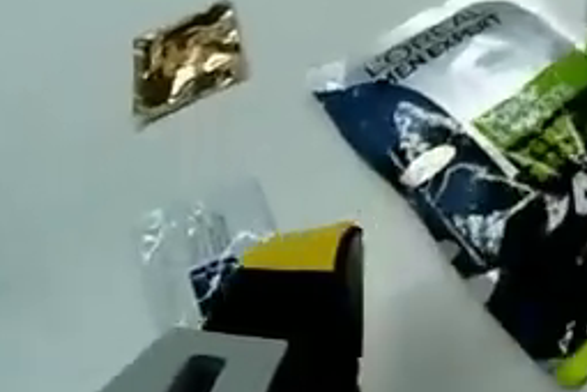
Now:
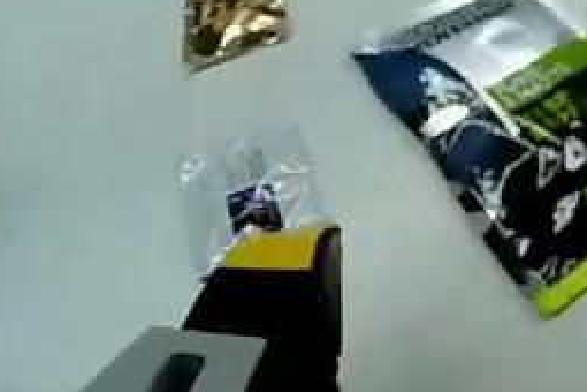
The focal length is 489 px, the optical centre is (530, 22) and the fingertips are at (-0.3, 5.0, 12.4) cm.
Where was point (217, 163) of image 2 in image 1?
[177, 232]
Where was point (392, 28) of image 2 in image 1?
[360, 57]
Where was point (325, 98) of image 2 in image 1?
[288, 146]
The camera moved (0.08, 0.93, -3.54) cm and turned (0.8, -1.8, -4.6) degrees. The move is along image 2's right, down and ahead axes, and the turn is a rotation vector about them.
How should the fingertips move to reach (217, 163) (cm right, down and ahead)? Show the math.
Match in image 1: (177, 232)
Lens distortion: too large to triangulate
Depth by eye ≈ 17.6 cm
Right of the camera ≈ -13.7 cm
Down from the camera ≈ 6.2 cm
From the fingertips = (right, down, depth) - fingertips = (-13.7, 6.2, 17.6) - (-0.3, 5.0, 12.4) = (-13.4, 1.2, 5.2) cm
If I closed now, would that point be between the fingertips? no
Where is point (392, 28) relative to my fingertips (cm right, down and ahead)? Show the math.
Match in image 1: (360, 57)
Lens distortion: small
With the camera's turn undone = (360, 57) rotated by (-0.8, 1.8, 4.6) degrees = (374, 50)
Shift in y = 50 - 28 = 22 px
Pixels from centre = 50 - 22 = 28 px
Depth = (focal length · move down - pixels from centre · move ahead) / shift = (489 · 0.93 - 28 · (-3.54)) / 22 = (454.77 - (-99.12)) / 22 = 553.89 / 22 = 25.2 cm
Right of the camera ≈ -7.3 cm
Down from the camera ≈ 0.3 cm
From the fingertips = (right, down, depth) - fingertips = (-7.3, 0.3, 25.2) - (-0.3, 5.0, 12.4) = (-7.0, -4.7, 12.8) cm
If I closed now, would that point be between the fingertips? no
